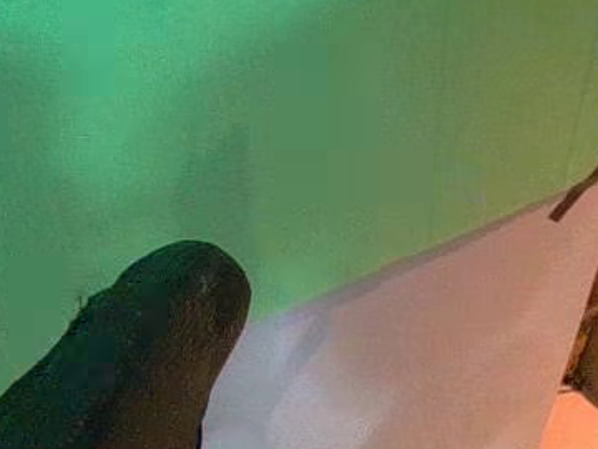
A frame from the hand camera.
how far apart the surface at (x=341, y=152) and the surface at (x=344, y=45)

5.5 cm

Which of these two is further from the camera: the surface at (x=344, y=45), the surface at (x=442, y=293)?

the surface at (x=442, y=293)

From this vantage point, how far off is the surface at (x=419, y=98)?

33.1 cm

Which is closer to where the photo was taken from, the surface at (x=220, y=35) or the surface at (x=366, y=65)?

the surface at (x=220, y=35)

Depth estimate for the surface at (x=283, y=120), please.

30.1 cm

